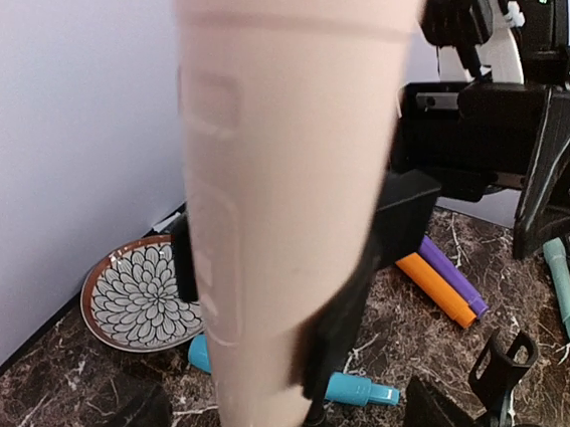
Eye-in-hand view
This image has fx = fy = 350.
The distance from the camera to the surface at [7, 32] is 258 mm.
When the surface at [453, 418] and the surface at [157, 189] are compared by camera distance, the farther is the surface at [157, 189].
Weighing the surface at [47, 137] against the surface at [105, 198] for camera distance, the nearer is the surface at [47, 137].
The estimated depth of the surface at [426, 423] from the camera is 74 mm.
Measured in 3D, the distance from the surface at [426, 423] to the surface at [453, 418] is 11 mm.
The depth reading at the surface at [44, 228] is 384 mm.
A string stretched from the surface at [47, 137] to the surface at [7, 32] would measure 145 mm.
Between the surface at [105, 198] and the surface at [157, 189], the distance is 120 mm.
